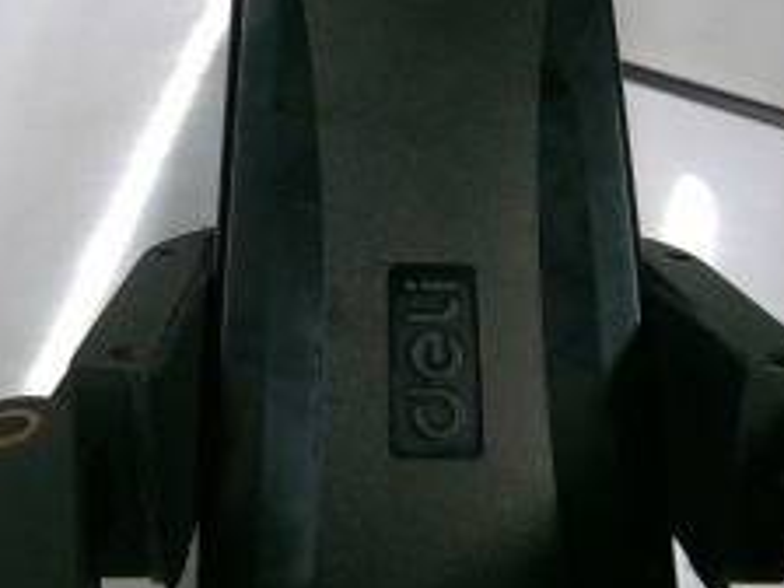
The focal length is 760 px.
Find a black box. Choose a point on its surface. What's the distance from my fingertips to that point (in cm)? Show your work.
Where the fingertips would meet: pixel (411, 292), depth ≈ 11.4 cm
Black box: pixel (428, 278), depth ≈ 8.0 cm
Ahead = object depth − fingertip depth = 8.0 − 11.4 = -3.4 cm
Right of the fingertips ≈ -0.1 cm
Down from the fingertips ≈ -0.4 cm
Straight-line distance = √(ahead² + right² + down²) = √((-3.4)² + (-0.1)² + (-0.4)²) = 3.4 cm
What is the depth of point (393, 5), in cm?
8.9
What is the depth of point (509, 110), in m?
0.086
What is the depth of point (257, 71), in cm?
8.7
